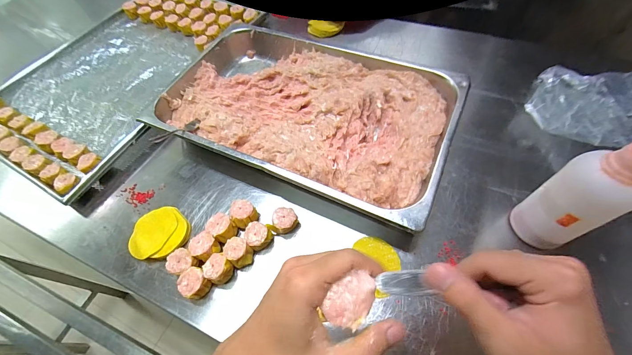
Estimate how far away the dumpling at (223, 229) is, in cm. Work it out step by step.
Opposite edges: (213, 215), (229, 238)
Physical size ≈ 4.4 cm
Size in pixels = √((229 - 213)² + (238 - 215)²) = 28 px
Focal length ≈ 280 px
Distance from the camera = focal length · physical size / size in pixels = 280 · 4.4 / 28 = 44.0 cm
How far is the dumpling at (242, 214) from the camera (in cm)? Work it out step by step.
Opposite edges: (233, 201), (247, 224)
Physical size ≈ 4.4 cm
Size in pixels = √((247 - 233)² + (224 - 201)²) = 27 px
Distance from the camera = focal length · physical size / size in pixels = 280 · 4.4 / 27 = 45.6 cm
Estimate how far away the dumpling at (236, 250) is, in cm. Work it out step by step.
Opposite edges: (228, 239), (248, 265)
Physical size ≈ 4.8 cm
Size in pixels = √((248 - 228)² + (265 - 239)²) = 33 px
Distance from the camera = focal length · physical size / size in pixels = 280 · 4.8 / 33 = 40.7 cm
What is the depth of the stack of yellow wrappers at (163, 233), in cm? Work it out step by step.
Opposite edges: (130, 235), (189, 235)
Physical size ≈ 9.4 cm
Size in pixels = 189 - 130 = 59 px
Distance from the camera = focal length · physical size / size in pixels = 280 · 9.4 / 59 = 44.6 cm
